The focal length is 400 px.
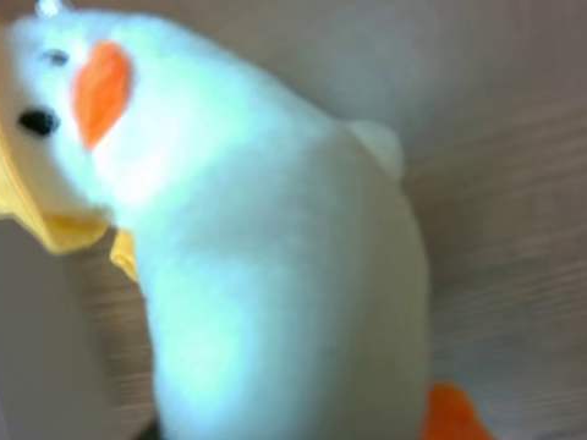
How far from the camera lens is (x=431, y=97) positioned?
19.7cm

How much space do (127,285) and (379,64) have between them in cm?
20.0

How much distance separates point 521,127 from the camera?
19.2cm

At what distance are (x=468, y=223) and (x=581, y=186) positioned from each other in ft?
0.168

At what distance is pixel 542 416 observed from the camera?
21.3 cm

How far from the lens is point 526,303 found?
8.07 inches

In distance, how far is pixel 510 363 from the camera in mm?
212

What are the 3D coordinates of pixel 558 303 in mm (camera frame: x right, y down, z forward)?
(131, 42, 202)

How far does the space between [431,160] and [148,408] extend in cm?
24.0

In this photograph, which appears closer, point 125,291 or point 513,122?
point 513,122

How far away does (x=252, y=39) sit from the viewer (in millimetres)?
210

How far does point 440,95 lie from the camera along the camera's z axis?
0.644 feet

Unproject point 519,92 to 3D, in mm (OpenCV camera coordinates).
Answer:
(105, -60, 189)

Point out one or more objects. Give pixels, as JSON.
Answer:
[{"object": "duck", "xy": [278, 281]}]

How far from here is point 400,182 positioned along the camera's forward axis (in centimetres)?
20.6

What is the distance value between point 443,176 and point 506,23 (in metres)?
0.074

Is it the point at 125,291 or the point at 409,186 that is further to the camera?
the point at 125,291
